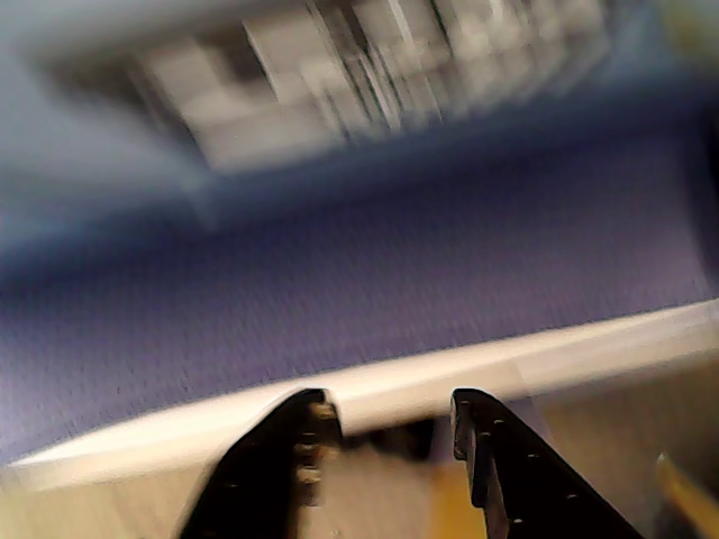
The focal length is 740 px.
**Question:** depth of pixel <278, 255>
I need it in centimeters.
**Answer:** 26.1

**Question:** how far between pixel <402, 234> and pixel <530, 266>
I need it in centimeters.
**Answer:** 4.6

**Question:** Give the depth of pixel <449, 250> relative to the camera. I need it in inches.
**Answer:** 10.1

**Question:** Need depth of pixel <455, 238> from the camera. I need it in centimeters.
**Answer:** 25.5

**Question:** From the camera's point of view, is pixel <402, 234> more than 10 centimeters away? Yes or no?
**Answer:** Yes

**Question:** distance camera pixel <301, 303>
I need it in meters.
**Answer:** 0.261

